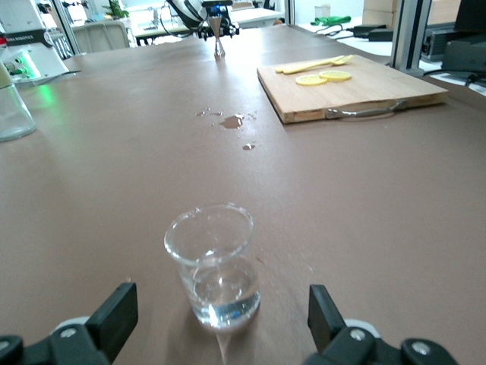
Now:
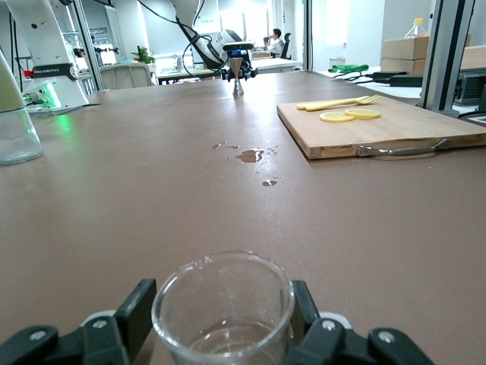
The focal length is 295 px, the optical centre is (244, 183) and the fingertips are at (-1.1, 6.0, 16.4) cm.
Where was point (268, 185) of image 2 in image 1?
[247, 149]
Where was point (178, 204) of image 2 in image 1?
[170, 170]
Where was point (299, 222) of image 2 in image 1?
[272, 180]
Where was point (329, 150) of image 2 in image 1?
[301, 114]
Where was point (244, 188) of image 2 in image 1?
[227, 153]
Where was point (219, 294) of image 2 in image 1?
[208, 233]
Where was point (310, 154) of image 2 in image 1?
[285, 119]
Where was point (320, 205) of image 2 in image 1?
[290, 165]
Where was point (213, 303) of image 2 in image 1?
[204, 240]
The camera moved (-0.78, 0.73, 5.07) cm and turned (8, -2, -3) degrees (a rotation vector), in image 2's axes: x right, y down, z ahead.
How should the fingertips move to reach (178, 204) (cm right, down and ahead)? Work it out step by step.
Same point in image 1: (170, 170)
Lens distortion: small
Corrected for the turn = (170, 170) rotated by (-8, 2, 3) degrees = (180, 208)
Shift in y = 208 − 204 = 4 px, too small to triangulate
Depth by eye ≈ 29.4 cm
Right of the camera = (x − centre x) × depth ÷ focal length = (178 − 244) × 29.4 ÷ 295 = -6.6 cm
Down from the camera = (y − centre y) × depth ÷ focal length = (204 − 183) × 29.4 ÷ 295 = 2.1 cm
From the fingertips = (right, down, depth) − fingertips = (-6.6, 2.1, 29.4) − (-1.1, 6.0, 16.4) = (-5.5, -3.9, 13.0) cm
Between the fingers? no
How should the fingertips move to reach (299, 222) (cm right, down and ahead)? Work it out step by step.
Same point in image 1: (272, 180)
Lens distortion: small
Corrected for the turn = (272, 180) rotated by (-8, 2, 3) degrees = (282, 223)
Shift in x = 282 − 299 = -17 px
Pixels from centre = 282 − 244 = 38 px
Depth = (focal length × move right − pixels from centre × move ahead) ÷ shift = (295 × (-0.78) − 38 × 5.07) ÷ (-17) = (-230.1 − 192.66) ÷ (-17) = -422.76 ÷ (-17) = 24.9 cm
Right of the camera = (x − centre x) × depth ÷ focal length = (299 − 244) × 24.9 ÷ 295 = 4.6 cm
Down from the camera = (y − centre y) × depth ÷ focal length = (222 − 183) × 24.9 ÷ 295 = 3.3 cm
From the fingertips = (right, down, depth) − fingertips = (4.6, 3.3, 24.9) − (-1.1, 6.0, 16.4) = (5.7, -2.7, 8.5) cm
Between the fingers? no
